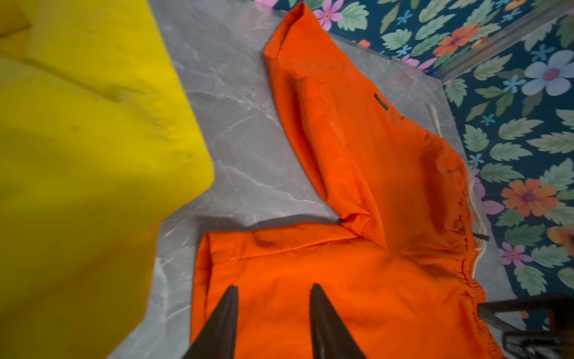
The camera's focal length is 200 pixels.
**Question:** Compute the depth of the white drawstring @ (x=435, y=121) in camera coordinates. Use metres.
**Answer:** Approximately 0.495m.

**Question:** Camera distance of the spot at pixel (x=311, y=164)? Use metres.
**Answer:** Approximately 0.265m.

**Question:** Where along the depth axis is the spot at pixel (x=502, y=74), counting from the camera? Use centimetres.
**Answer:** Approximately 51.9cm.

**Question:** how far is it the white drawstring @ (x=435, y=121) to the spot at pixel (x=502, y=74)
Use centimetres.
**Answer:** Approximately 22.8cm.

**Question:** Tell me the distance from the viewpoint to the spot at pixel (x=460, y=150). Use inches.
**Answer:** Approximately 20.9in.

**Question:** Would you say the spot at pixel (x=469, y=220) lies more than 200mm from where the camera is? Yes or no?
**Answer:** Yes.

